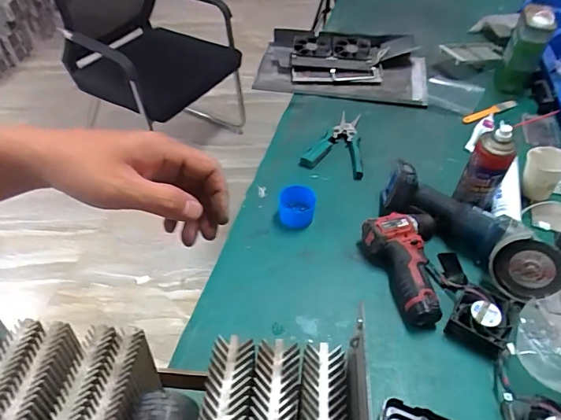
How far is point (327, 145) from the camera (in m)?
0.928
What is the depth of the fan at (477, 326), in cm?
66.6
